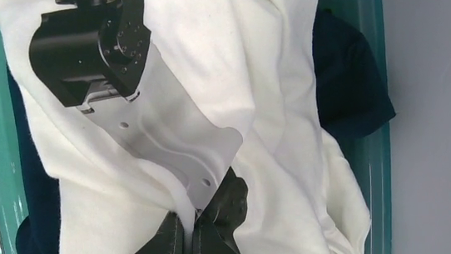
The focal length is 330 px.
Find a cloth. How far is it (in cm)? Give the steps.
Pixel: (355, 105)
Edges: (319, 10), (364, 136)
Span in pixels = √((364 - 319)² + (136 - 10)²) = 134 px
True span ≈ 8.6 cm
Depth = focal length × true span / span in pixels = 330 × 8.6 / 134 = 21.2 cm
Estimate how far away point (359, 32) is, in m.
0.208
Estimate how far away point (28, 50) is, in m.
0.148
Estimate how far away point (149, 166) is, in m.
0.142
